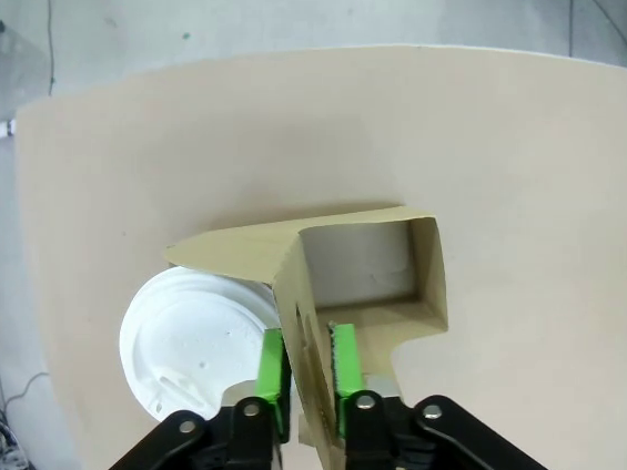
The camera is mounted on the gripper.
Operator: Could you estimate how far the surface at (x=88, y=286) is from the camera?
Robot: About 35.7 cm
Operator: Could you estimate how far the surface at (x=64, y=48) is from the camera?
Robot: About 112.1 cm
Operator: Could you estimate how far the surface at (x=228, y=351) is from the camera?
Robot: About 17.9 cm
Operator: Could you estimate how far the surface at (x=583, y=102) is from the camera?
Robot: About 33.5 cm
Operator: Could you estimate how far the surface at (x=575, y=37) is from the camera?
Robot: About 104.0 cm
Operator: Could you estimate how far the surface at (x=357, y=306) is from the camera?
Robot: About 35.6 cm
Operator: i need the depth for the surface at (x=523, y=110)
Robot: About 33.8 cm
